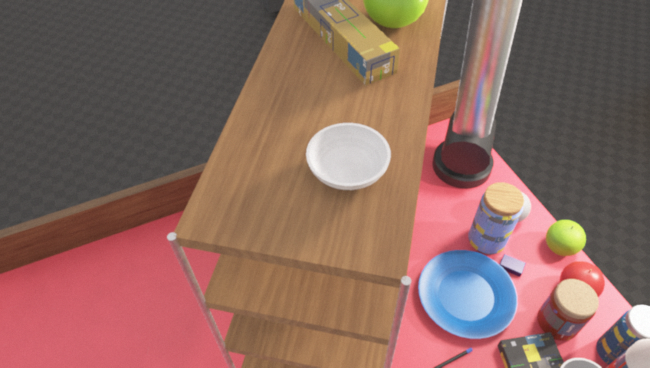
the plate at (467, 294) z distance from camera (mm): 1022
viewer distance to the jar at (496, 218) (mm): 980
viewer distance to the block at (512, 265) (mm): 1047
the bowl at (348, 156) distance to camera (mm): 526
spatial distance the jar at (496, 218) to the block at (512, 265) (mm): 132
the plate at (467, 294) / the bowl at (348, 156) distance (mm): 610
